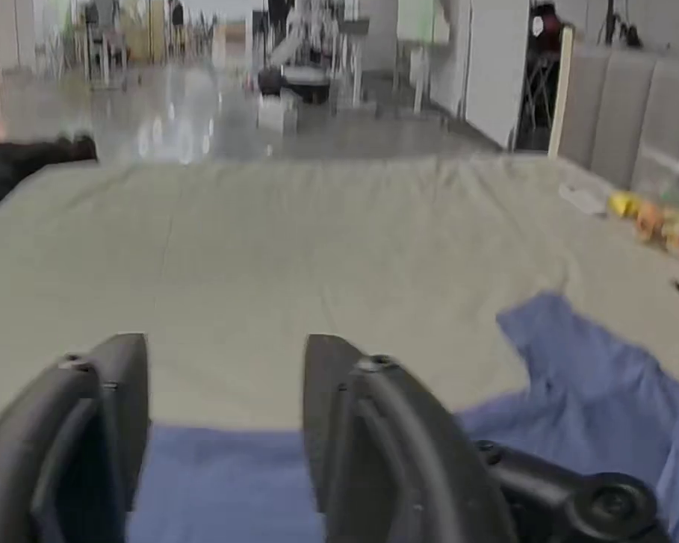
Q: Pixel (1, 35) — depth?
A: Pixel (1, 35) sits about 4.371 m away.
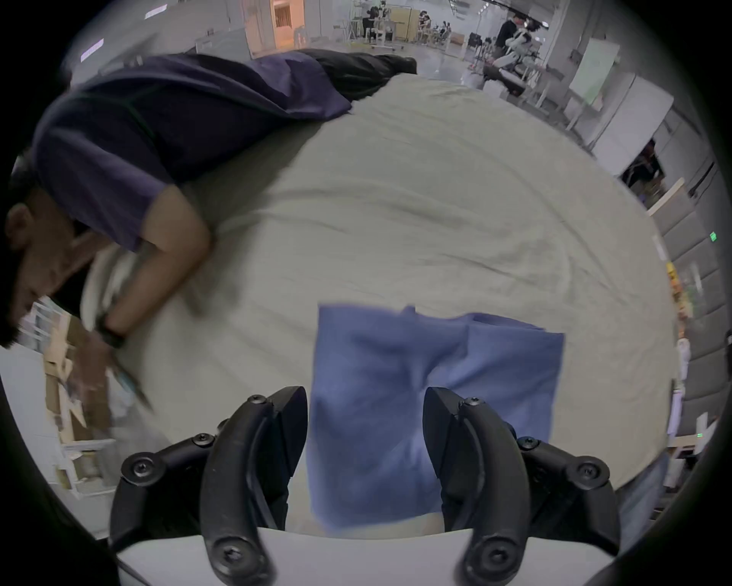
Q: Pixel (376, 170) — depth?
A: Pixel (376, 170) sits about 0.289 m away.
